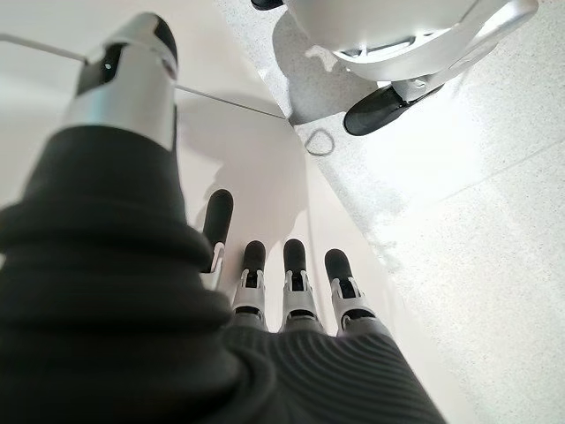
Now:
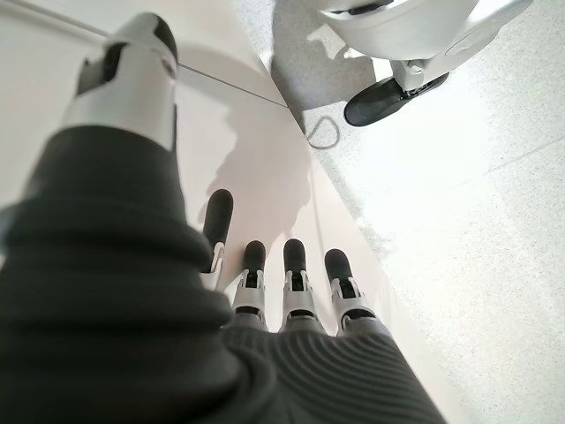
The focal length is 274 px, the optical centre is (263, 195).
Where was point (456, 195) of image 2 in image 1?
[460, 200]
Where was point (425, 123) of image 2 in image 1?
[425, 129]
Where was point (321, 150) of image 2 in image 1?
[320, 157]
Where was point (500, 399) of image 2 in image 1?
[515, 405]
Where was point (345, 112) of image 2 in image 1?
[345, 122]
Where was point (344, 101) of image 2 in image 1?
[343, 111]
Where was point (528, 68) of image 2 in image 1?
[525, 71]
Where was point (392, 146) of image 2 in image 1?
[393, 153]
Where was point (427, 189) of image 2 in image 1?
[430, 195]
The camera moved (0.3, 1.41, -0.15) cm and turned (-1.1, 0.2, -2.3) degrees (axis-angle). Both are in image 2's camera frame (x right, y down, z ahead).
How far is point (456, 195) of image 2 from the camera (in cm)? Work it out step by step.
Match in image 1: (460, 200)
Lens distortion: too large to triangulate
Estimated depth ≈ 54.4 cm
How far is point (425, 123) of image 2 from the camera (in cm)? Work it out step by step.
Match in image 1: (425, 129)
Lens distortion: small
With the camera's turn undone = (425, 129) rotated by (1.1, -0.2, 2.3) degrees = (427, 130)
Parallax in y = 130 - 123 = 7 px, too small to triangulate
Estimated depth ≈ 54.2 cm
